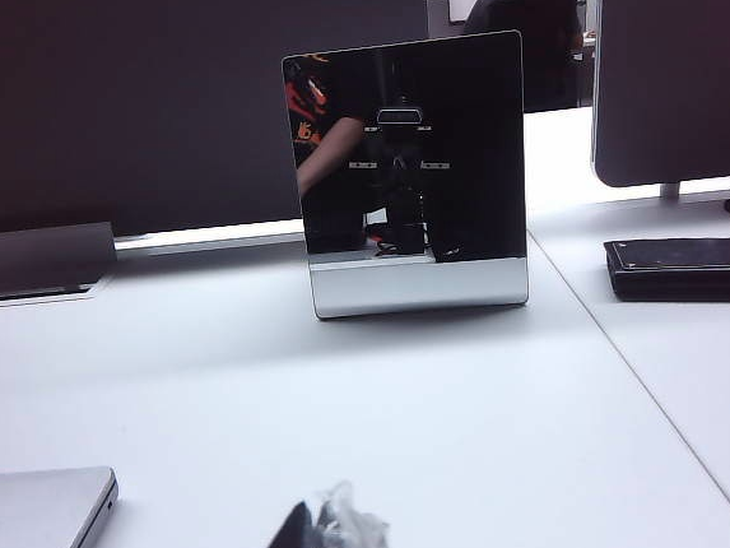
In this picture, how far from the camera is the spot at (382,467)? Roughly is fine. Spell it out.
Fourteen inches

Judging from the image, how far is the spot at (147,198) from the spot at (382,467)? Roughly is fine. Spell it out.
Twenty-two inches

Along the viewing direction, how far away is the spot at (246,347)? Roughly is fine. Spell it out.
Twenty inches

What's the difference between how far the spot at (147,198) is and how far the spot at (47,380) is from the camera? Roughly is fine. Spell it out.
Eleven inches

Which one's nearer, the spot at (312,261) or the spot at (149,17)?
The spot at (312,261)

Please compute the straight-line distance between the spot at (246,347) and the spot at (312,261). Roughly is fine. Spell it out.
Four inches

